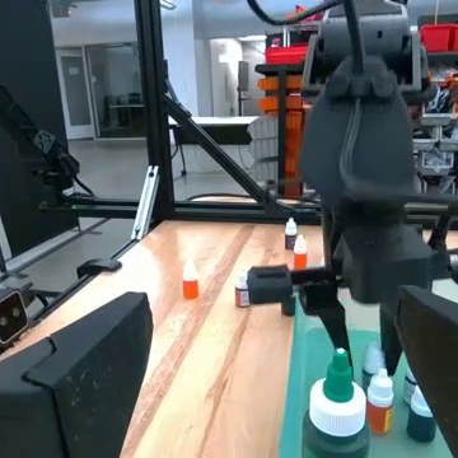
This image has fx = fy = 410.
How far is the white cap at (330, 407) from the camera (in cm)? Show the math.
Actual size: about 2.8 cm
Opposite edges: (309, 406), (365, 411)
Size in the image = sqrt((365 - 309)^2 + (411 - 406)^2) = 56 px
Depth = focal length * actual size / size in the image = 410 * 2.8 / 56 = 20.5 cm
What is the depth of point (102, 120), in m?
4.475
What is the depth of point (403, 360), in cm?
37.0
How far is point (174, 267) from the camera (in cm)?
59.4
